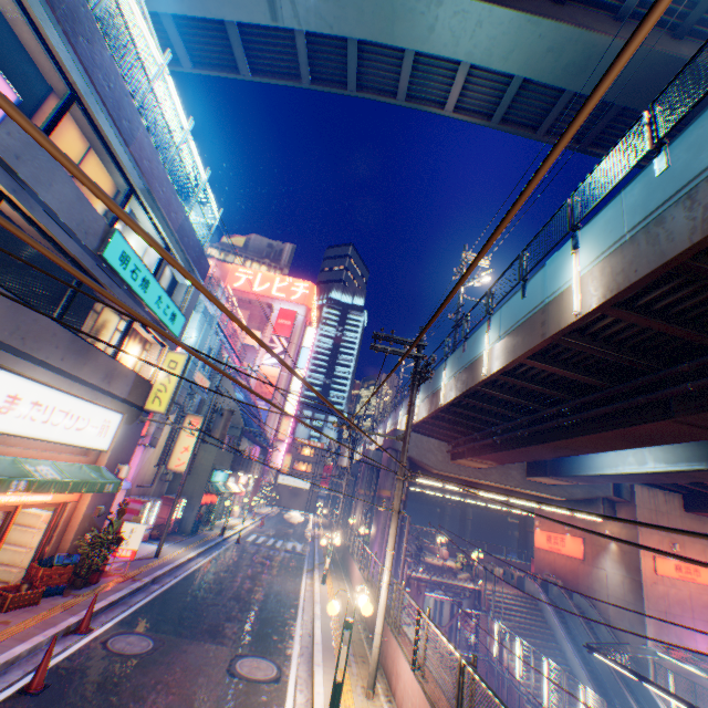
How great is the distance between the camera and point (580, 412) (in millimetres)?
12852

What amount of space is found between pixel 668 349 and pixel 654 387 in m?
1.30

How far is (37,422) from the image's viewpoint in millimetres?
8930

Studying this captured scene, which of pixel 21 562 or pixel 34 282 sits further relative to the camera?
pixel 21 562

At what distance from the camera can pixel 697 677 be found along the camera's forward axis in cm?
2133

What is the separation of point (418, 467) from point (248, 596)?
14.7 m

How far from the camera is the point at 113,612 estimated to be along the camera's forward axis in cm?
1038

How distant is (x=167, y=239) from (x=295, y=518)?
45.5 m

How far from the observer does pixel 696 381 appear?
8570 mm

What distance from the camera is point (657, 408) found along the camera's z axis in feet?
32.2

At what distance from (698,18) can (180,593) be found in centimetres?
2987

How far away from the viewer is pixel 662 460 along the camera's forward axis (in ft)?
49.6

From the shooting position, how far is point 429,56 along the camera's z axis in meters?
17.5

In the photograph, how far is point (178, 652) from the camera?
9.03 m

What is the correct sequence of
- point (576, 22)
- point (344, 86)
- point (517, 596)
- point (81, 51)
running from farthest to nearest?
1. point (517, 596)
2. point (344, 86)
3. point (576, 22)
4. point (81, 51)

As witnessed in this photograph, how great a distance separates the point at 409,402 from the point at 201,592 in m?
11.0

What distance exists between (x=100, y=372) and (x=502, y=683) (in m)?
27.3

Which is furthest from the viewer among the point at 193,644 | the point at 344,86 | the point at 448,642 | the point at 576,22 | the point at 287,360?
the point at 287,360

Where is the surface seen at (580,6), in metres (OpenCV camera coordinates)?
(9.38, -14.43, 14.68)

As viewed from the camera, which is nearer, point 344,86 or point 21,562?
point 21,562

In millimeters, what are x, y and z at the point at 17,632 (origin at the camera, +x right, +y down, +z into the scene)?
(-7586, 6266, 7973)

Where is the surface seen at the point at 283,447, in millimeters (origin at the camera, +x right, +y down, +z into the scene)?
(-9401, 12510, 47375)

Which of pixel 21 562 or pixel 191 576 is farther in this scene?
pixel 191 576
